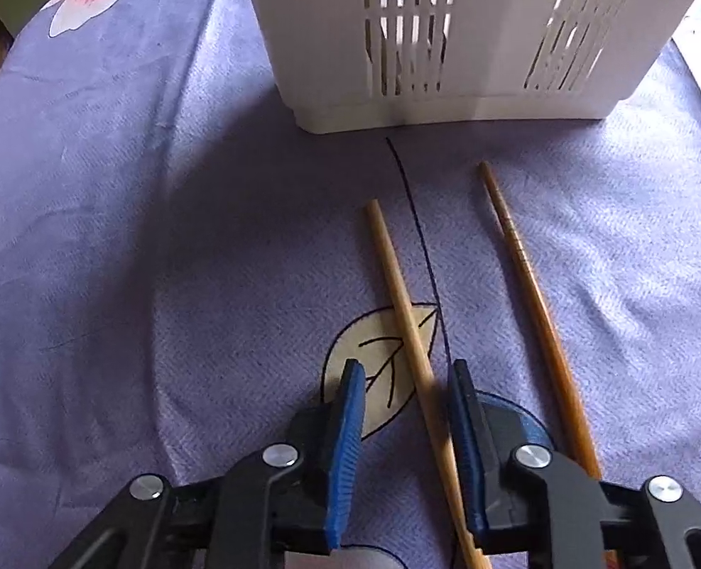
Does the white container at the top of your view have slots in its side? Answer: Yes, its side has narrow vertical slots.
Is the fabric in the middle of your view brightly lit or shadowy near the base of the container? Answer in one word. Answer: Shadowy
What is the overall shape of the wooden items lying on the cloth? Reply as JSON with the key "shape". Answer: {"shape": "long thin stick"}
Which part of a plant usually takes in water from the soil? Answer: The roots
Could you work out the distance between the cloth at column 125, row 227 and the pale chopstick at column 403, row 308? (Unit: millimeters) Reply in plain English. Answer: approx 112 mm
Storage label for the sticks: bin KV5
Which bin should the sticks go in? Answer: Bin KV5
